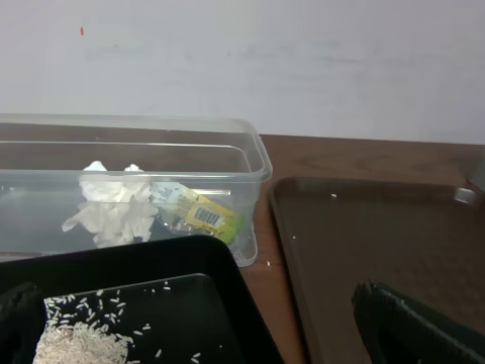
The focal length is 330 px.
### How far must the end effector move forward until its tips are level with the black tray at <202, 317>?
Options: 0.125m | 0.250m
0.125m

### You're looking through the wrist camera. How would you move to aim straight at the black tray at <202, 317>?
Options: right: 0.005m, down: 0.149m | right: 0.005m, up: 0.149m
right: 0.005m, down: 0.149m

